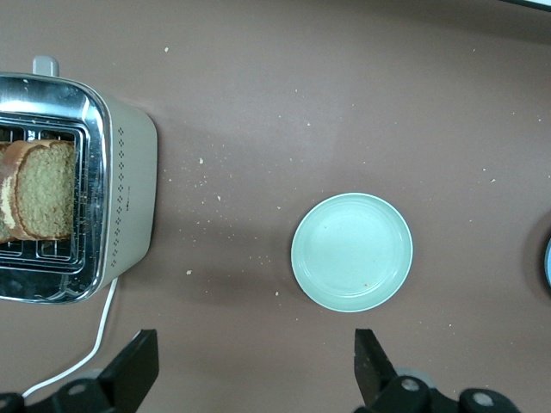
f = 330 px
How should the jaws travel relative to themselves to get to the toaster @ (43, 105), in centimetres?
23 cm left / 15 cm up / 19 cm forward
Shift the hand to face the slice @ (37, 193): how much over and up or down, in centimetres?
23 cm left / 6 cm up
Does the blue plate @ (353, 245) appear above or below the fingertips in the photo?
above
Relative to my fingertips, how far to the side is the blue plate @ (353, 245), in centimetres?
13 cm right
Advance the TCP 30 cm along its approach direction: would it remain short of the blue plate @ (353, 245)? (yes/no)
yes
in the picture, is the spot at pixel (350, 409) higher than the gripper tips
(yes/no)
no
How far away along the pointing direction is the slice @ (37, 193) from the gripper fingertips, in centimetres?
17 cm
